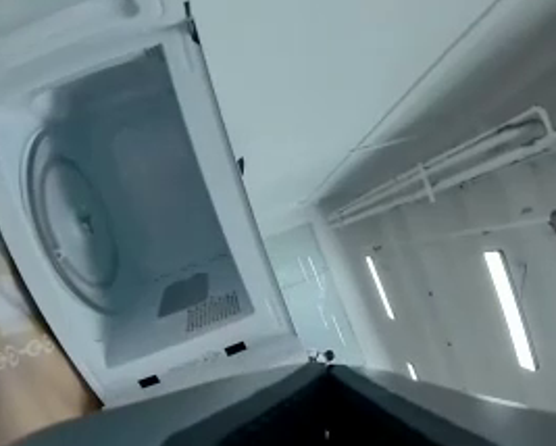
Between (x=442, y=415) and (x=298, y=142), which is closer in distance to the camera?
(x=442, y=415)

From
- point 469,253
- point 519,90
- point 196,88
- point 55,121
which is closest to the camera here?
point 196,88

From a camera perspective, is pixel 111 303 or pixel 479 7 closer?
pixel 111 303

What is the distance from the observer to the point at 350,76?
1260mm

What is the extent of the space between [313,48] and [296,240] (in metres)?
4.71

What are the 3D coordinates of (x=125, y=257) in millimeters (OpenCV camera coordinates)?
(-241, 54, 486)

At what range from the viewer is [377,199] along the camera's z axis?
371.8cm

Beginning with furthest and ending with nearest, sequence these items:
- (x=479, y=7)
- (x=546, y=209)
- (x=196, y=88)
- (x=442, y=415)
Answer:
(x=546, y=209) → (x=479, y=7) → (x=196, y=88) → (x=442, y=415)

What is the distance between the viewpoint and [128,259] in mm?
488

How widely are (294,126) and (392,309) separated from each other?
463.7cm

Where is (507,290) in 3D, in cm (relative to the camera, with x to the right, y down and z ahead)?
(185.2, 57.0, 214.3)

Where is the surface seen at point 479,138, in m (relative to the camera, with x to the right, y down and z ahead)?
(1.396, -0.598, 1.885)

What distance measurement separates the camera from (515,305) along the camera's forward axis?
82.39 inches

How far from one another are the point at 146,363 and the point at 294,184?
299.3 cm

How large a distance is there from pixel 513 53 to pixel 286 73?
1.44 m

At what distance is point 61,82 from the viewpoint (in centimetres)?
25.2

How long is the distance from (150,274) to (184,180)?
0.17 meters

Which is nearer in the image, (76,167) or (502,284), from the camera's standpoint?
(76,167)

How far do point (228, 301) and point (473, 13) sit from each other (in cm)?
134.0

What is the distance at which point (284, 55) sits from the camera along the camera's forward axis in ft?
3.21

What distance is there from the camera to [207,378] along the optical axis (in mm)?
313

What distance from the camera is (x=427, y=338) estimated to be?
16.425 ft

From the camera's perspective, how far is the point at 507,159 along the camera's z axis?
1.74 meters
